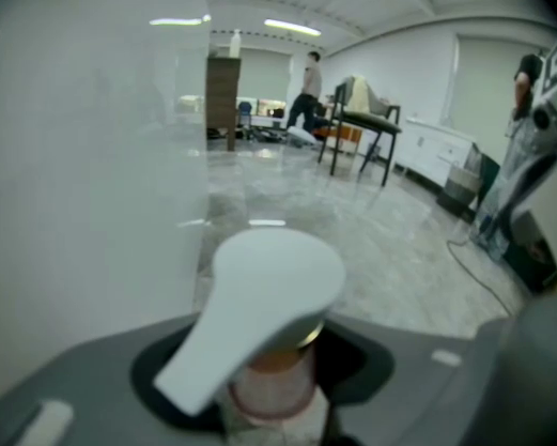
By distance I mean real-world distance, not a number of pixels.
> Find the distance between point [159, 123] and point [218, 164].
The distance is about 88.1 cm.
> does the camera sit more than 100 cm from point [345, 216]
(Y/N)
N.
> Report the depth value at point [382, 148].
About 260.0 cm.
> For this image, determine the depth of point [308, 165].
Estimated at 120.8 cm.
